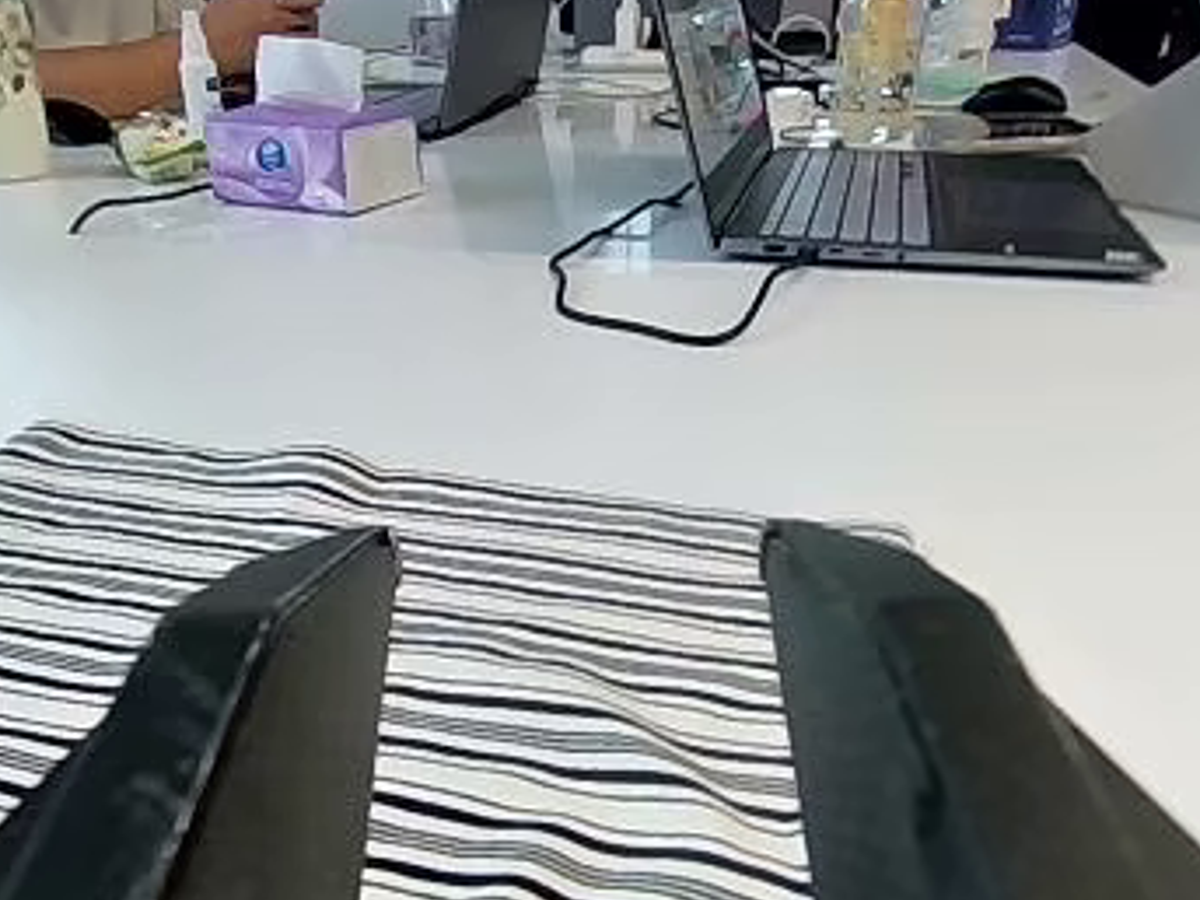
(1) If an object at the centre and the laptop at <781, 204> were listed from right to left, would the laptop be listed after or before the centre object? Format: JSON
Solution: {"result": "before"}
(2) To centre the tissue box at <274, 152> in a zoomed-in view, which direction should the view window pan, right or left? Format: JSON
Solution: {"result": "left"}
(3) Say the tissue box at <274, 152> is blown leftward. Does it drift toward the edge or the middle of the image? Format: JSON
Solution: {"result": "the edge"}
(4) Could the gripper sweep through the whole right half of the photo and hit the laptop? Format: JSON
Solution: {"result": "yes"}
